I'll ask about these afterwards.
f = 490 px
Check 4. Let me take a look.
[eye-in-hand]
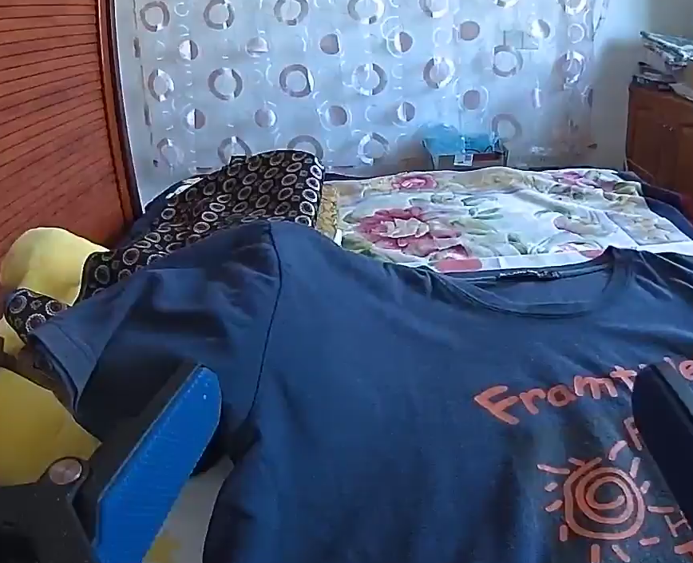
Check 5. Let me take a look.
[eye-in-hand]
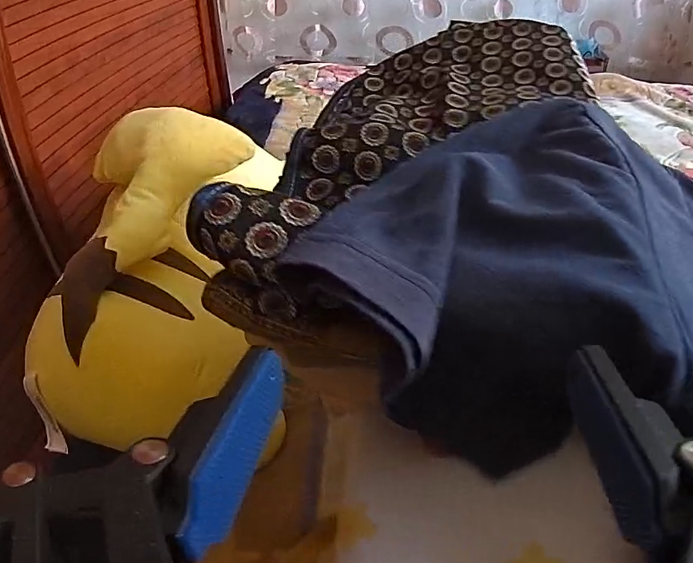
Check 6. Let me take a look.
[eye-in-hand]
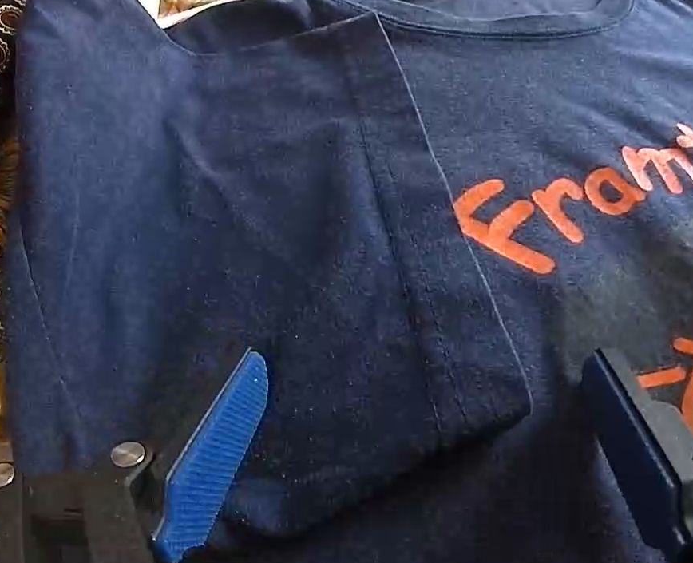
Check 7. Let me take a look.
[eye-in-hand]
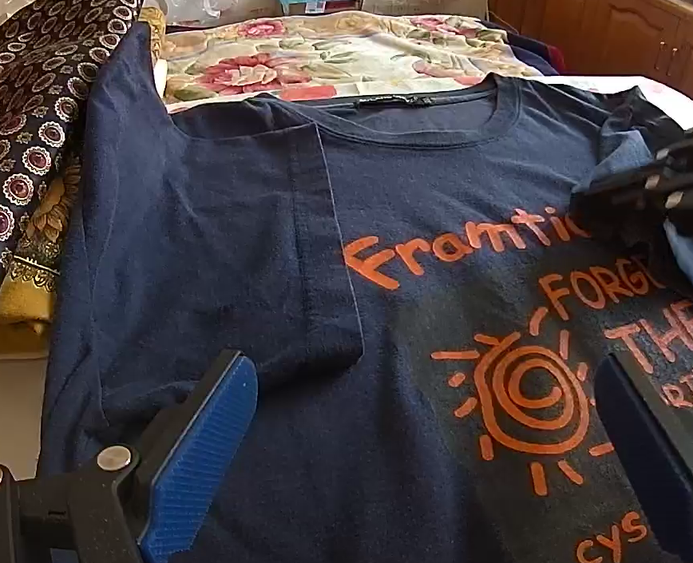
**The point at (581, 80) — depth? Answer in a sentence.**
It's 16.5 inches away.

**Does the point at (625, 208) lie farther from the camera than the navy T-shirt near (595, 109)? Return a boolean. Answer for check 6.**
False

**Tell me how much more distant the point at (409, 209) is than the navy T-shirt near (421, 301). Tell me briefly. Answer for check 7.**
Around 1.9 inches deeper.

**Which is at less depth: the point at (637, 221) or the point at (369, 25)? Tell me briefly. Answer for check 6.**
Closer: the point at (637, 221)

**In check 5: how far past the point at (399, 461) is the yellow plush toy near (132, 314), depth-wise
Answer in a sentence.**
The yellow plush toy near (132, 314) is farther by 6.9 inches.

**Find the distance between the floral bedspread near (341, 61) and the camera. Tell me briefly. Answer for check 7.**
Roughly 42.9 inches.

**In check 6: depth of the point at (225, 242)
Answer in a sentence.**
The camera is 5.7 inches from the point at (225, 242).

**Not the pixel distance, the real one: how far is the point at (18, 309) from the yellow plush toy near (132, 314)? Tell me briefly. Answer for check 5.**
roughly 13.7 inches

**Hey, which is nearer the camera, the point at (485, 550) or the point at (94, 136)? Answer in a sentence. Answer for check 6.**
The point at (485, 550) is nearer.

